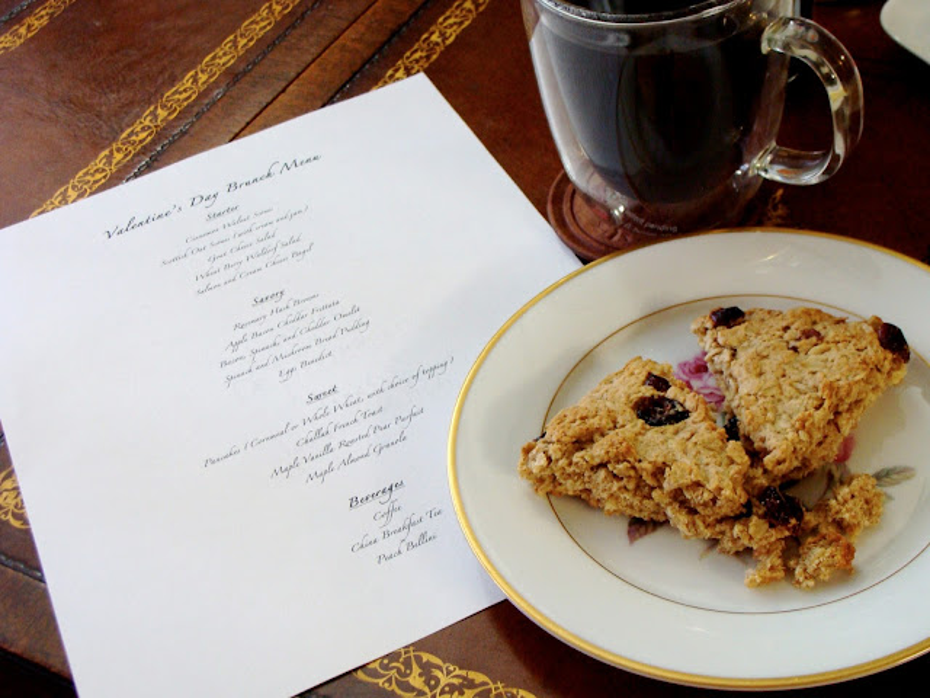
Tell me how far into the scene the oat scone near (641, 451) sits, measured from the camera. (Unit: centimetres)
That's 48.6 cm.
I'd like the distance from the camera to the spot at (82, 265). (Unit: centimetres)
Looks like 65.1 cm.
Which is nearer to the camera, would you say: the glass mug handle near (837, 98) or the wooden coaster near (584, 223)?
The glass mug handle is the nearer one.
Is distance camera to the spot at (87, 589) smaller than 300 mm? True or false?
False
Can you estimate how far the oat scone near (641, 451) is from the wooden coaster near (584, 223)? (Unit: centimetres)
That's roughly 14.9 cm.
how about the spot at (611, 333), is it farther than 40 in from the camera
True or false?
False
